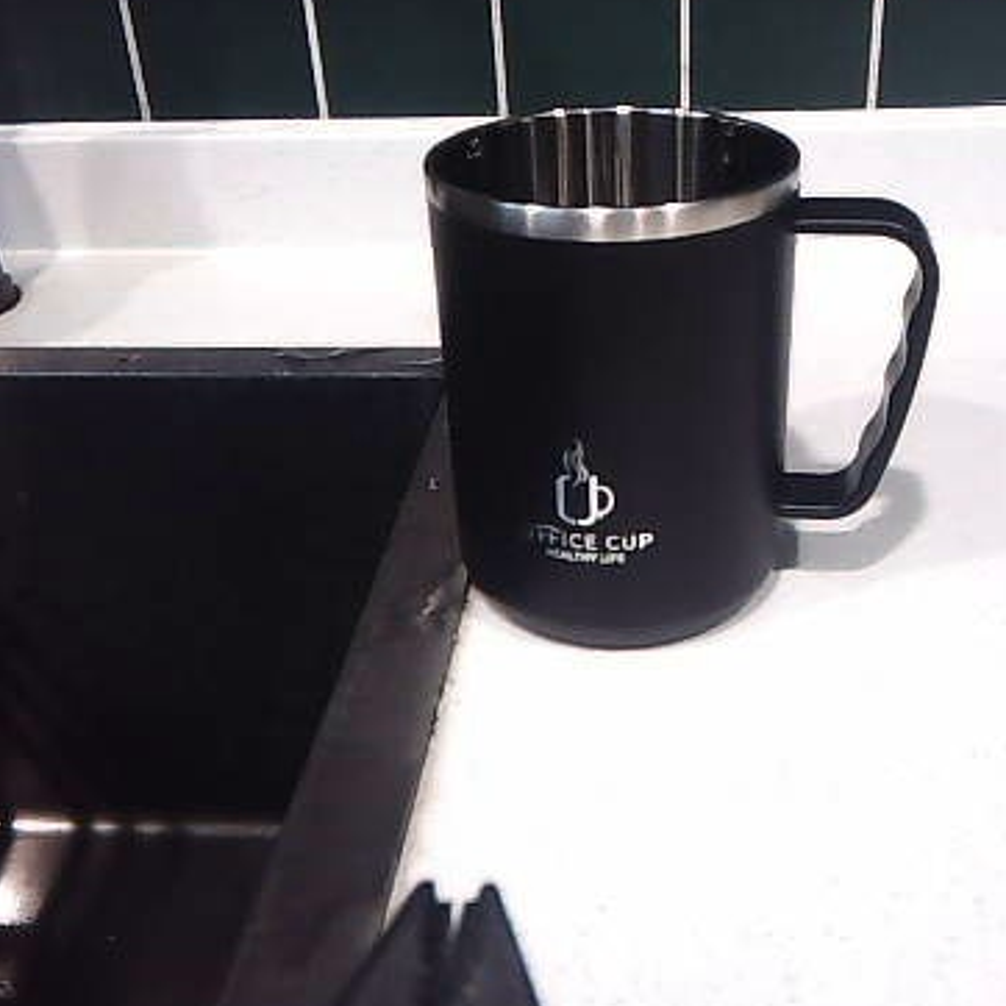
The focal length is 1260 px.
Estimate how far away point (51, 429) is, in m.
0.45
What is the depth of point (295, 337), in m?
0.48
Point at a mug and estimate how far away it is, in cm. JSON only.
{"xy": [612, 245], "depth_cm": 25.2}
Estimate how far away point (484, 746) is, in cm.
27.6
